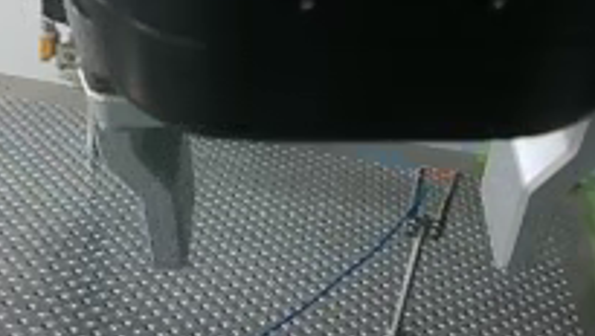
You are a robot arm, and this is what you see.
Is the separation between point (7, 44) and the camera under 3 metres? yes
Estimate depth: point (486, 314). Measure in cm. about 81.4 centimetres
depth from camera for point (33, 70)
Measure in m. about 1.617 metres
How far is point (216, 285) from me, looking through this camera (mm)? about 790 millimetres
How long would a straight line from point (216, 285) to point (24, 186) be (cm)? about 24.3 centimetres
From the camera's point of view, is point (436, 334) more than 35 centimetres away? yes
